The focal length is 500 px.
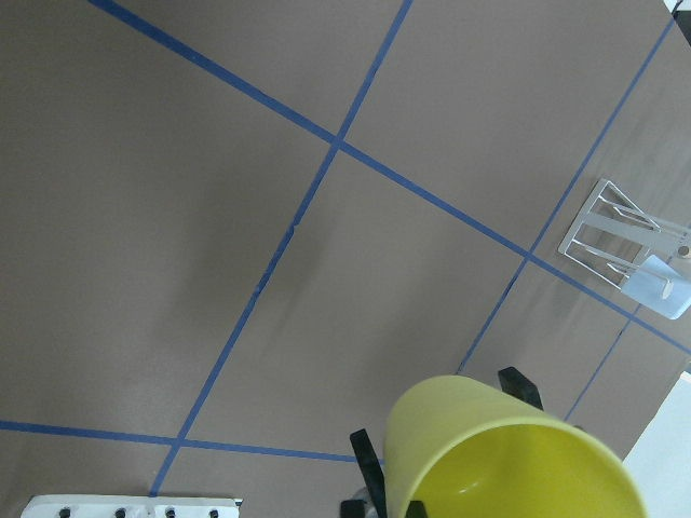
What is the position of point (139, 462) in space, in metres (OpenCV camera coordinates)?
(-0.238, 0.231, 0.578)

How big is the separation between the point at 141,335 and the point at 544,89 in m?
0.575

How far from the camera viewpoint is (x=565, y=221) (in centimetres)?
78.5

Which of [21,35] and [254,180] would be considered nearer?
[21,35]

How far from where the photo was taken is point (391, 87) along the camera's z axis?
54.7 centimetres

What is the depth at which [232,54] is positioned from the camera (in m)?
0.455

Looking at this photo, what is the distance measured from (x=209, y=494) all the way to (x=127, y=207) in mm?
400

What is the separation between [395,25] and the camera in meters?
0.520

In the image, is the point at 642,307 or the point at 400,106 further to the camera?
the point at 642,307

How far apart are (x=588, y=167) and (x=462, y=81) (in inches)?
11.72

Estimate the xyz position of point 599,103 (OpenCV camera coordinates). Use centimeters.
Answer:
(36.3, -22.8, 71.8)

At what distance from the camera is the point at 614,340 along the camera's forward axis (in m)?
1.018

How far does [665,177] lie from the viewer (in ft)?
2.865

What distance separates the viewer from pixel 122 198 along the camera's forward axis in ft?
1.501

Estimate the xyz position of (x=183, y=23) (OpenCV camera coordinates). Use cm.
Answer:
(-13.9, -20.3, 42.6)

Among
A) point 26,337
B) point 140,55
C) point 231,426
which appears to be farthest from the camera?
point 231,426

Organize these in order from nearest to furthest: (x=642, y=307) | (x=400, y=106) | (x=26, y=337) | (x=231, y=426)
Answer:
1. (x=26, y=337)
2. (x=400, y=106)
3. (x=231, y=426)
4. (x=642, y=307)

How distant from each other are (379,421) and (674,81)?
2.291ft

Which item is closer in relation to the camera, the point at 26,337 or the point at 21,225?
the point at 21,225

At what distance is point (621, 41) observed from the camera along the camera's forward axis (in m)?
0.689

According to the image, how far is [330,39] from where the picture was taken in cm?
49.3

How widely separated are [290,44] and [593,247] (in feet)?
2.026

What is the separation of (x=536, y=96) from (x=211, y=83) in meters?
0.423
